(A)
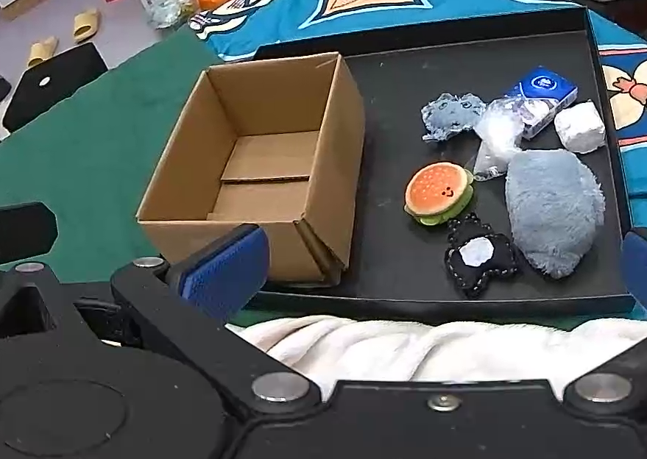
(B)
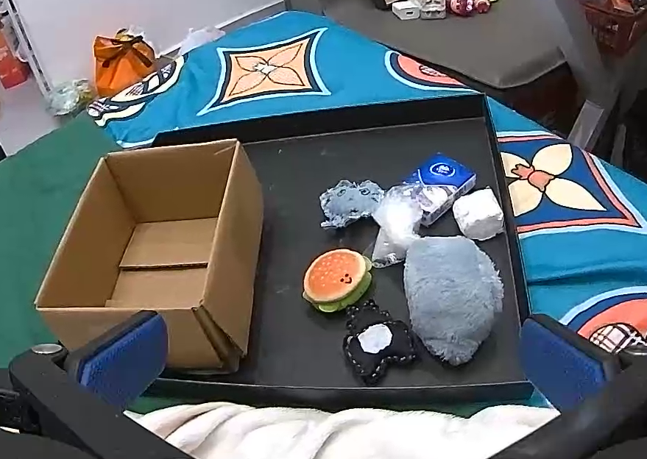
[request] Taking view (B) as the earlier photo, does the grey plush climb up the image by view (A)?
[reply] yes
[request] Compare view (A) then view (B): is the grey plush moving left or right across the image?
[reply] left
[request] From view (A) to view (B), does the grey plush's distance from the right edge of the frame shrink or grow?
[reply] grow
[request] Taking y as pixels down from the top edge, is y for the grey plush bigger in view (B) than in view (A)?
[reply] yes
